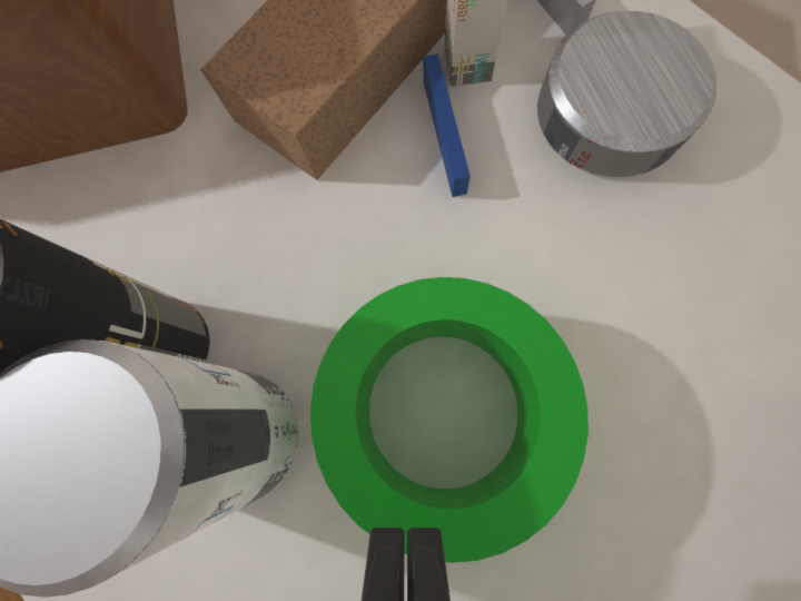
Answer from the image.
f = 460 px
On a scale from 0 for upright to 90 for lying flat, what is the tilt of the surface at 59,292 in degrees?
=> 0°.
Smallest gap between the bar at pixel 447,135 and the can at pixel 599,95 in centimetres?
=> 5.0 centimeters.
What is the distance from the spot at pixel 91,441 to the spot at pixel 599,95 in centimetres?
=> 25.7 centimeters.
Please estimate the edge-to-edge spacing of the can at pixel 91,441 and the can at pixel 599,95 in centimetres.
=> 20.0 centimeters.
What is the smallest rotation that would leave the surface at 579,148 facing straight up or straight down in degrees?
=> 90°.
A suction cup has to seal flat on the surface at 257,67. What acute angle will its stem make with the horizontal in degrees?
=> 90°.
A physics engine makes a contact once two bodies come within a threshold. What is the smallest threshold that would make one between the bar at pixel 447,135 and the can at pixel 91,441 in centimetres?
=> 14.1 centimeters.
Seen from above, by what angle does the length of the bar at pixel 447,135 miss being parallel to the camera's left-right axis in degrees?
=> 78°.
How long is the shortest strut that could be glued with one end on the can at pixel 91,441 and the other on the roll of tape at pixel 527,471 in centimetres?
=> 1.7 centimeters.
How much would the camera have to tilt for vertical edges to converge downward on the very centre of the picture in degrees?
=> 14°.
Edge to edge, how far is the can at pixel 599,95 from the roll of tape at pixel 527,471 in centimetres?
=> 9.7 centimeters.
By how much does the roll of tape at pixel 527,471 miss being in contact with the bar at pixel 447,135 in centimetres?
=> 6.2 centimeters.
